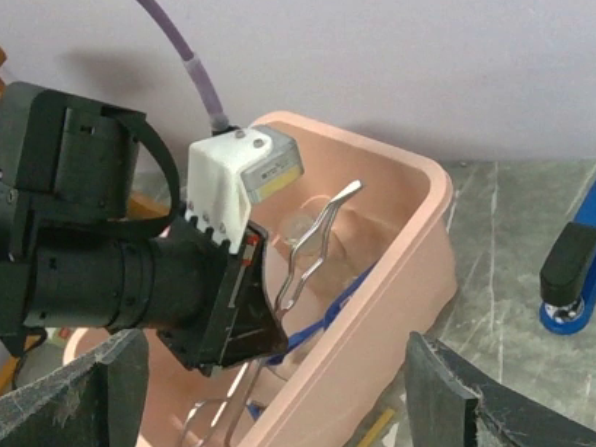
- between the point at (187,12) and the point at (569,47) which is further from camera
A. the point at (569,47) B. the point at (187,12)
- B.
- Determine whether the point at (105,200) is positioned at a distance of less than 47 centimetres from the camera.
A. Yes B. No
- A.
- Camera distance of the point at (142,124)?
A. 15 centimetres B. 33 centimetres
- B.
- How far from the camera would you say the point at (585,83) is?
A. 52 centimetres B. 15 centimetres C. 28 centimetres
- A.
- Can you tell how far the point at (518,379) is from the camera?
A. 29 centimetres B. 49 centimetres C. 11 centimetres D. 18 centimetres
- B.
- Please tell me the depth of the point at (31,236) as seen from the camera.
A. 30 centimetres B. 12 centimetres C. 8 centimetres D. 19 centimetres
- A.
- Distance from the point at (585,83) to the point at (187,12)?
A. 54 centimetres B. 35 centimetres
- B.
